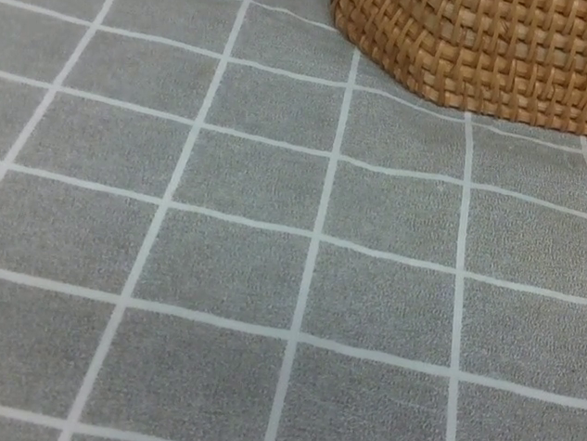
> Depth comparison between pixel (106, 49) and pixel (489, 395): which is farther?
Pixel (106, 49).
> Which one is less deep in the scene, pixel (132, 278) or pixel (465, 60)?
Pixel (132, 278).
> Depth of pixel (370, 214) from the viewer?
Around 27.7 cm.
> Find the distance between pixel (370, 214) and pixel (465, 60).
Around 7.4 cm.
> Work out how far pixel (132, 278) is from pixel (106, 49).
Around 10.5 cm.
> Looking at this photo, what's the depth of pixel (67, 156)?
Around 27.2 cm.
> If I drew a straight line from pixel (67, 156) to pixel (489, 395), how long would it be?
Around 14.9 cm.
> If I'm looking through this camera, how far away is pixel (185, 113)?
Around 29.5 cm.
